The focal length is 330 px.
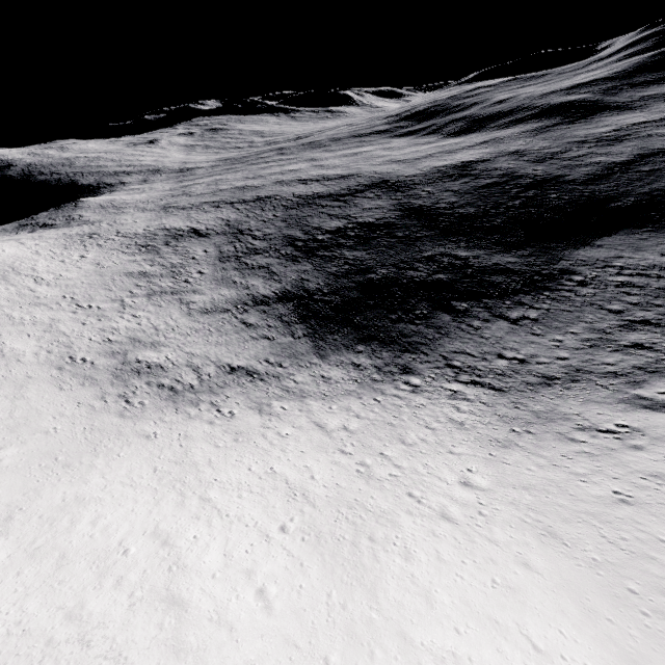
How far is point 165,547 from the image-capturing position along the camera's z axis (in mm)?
16453

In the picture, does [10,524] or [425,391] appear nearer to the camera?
[10,524]

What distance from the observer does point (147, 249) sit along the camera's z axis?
2251 inches

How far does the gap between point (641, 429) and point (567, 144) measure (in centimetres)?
7027

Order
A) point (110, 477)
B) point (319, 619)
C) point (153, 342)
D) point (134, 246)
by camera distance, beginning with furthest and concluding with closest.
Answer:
point (134, 246) → point (153, 342) → point (110, 477) → point (319, 619)

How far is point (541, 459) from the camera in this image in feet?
68.8

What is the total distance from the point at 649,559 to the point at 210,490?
72.7 feet

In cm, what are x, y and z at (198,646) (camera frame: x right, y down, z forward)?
(-472, 1112, 1177)

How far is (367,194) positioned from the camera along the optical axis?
7112 centimetres

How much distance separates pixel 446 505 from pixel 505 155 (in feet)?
260

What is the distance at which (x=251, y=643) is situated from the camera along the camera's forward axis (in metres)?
11.8

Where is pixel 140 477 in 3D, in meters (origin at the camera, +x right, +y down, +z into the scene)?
(-12.62, 9.54, 21.89)

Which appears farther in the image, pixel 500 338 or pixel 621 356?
pixel 500 338

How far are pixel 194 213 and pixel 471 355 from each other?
66466 mm

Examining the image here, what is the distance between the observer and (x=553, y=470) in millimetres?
20047

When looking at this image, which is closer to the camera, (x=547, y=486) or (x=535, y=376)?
(x=547, y=486)

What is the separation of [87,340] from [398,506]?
1382 inches

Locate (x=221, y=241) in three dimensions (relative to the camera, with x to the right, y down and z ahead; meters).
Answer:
(-19.94, -16.38, 59.91)

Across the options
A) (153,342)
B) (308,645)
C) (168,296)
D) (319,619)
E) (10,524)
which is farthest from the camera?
(168,296)

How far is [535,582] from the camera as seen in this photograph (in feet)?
45.2

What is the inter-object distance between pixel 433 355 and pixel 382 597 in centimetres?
2339

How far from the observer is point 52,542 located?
16.7m

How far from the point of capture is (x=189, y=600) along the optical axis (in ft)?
44.6
